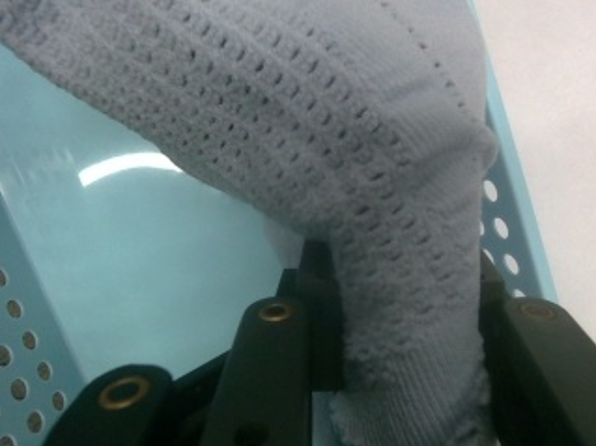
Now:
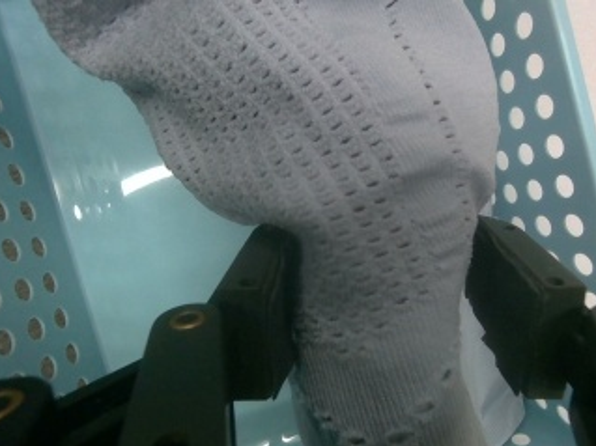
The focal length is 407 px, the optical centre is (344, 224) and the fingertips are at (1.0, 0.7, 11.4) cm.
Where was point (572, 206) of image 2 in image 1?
[498, 210]
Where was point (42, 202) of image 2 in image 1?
out of view
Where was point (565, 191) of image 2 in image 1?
[491, 195]
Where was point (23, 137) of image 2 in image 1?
out of view
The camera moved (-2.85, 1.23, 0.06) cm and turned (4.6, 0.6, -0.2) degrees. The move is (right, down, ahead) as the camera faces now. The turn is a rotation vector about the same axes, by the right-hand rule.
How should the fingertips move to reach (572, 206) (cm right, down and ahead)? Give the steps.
In image 1: (498, 210)
Lens distortion: small
With the camera's turn undone = (498, 210) rotated by (-4.6, -0.6, 0.2) degrees = (493, 243)
Disparity in x = 493 - 572 = -79 px
Pixels from centre = 493 - 344 = 149 px
Depth = (focal length * move right - pixels from centre * move ahead) / disparity = (407 * (-2.85) - 149 * 0.06) / (-79) = (-1159.95 - 8.94) / (-79) = -1168.89 / (-79) = 14.8 cm
Right of the camera = (x - centre x) * depth / focal length = (572 - 344) * 14.8 / 407 = 8.3 cm
Down from the camera = (y - centre y) * depth / focal length = (206 - 224) * 14.8 / 407 = -0.7 cm
From the fingertips = (right, down, depth) - fingertips = (8.3, -0.7, 14.8) - (1.0, 0.7, 11.4) = (7.3, -1.4, 3.4) cm
If I closed now, would that point be between the fingertips? no
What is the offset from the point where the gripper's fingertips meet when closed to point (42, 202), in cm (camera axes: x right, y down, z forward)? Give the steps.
In image 1: out of view, so can't triangulate
Depth by eye ~ 16.9 cm
Right of the camera ~ -12.7 cm
Down from the camera ~ -0.9 cm
From the fingertips = (right, down, depth) - fingertips = (-12.7, -0.9, 16.9) - (1.0, 0.7, 11.4) = (-13.7, -1.6, 5.5) cm
If I closed now, would that point be between the fingertips? no
